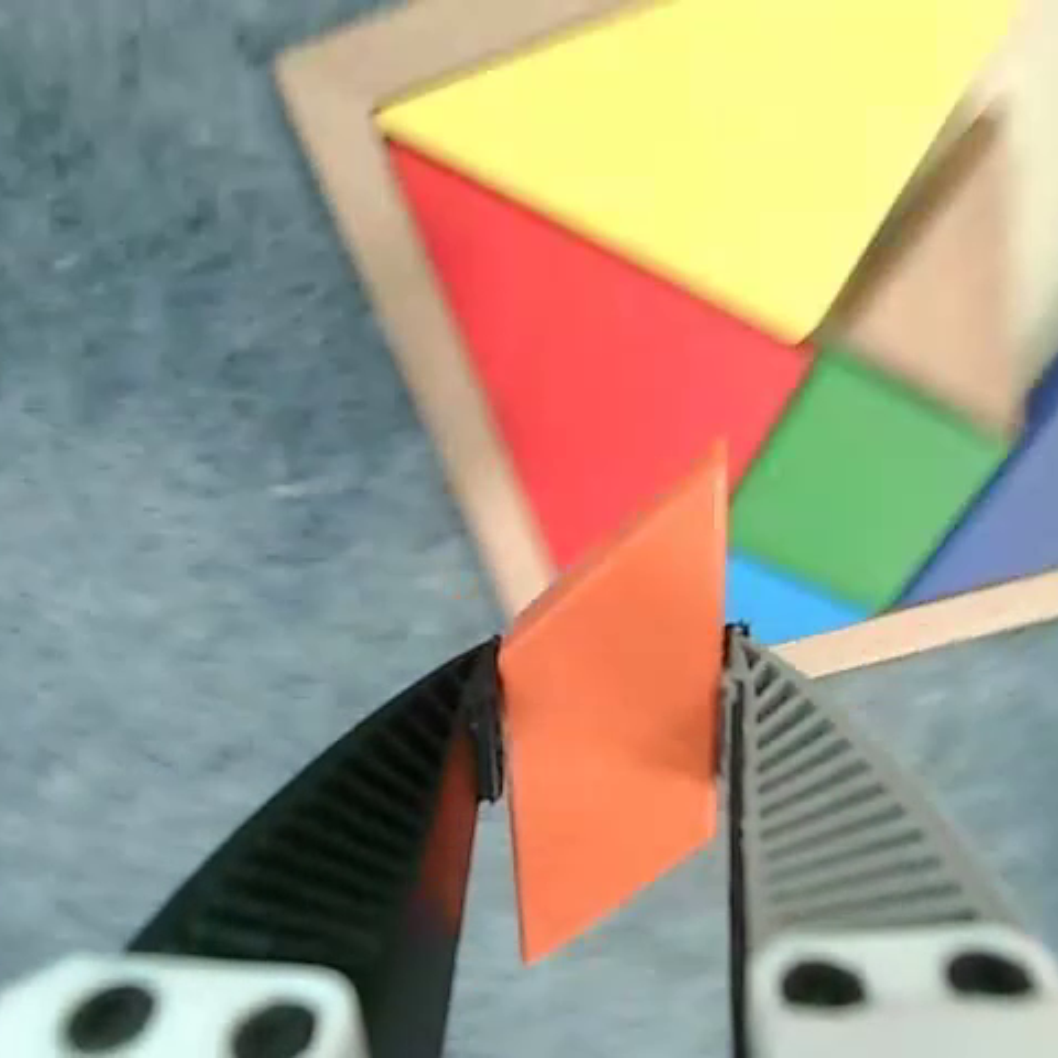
Operator: Would taping a card over the right half of the image leave the yellow triangle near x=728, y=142 mostly uncovered?
Robot: no
Operator: With the camera turning leftward, would whatever is at the centre of the current view leave the shot later or earlier than the green square?
Robot: later
